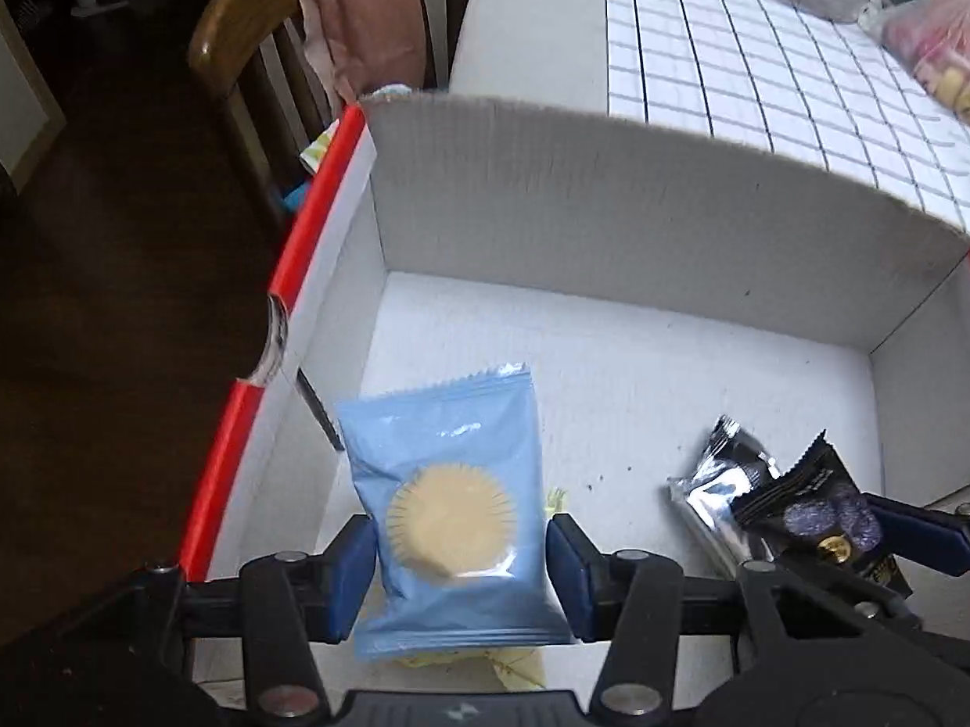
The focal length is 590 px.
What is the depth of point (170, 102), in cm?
147.3
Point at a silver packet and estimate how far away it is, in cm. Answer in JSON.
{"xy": [710, 494], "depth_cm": 22.0}
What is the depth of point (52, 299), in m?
1.152
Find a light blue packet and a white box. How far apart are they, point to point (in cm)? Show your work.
Light blue packet: at (448, 506), depth ≈ 14.7 cm
White box: at (624, 220), depth ≈ 23.3 cm
Offset in the image plane ≈ 12.4 cm
Depth offset = 23.3 − 14.7 = 8.6 cm
Straight-line distance = √(offset in the image plane² + depth offset²) = √(12.4² + 8.6²) = 15.1 cm
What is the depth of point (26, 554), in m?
0.895
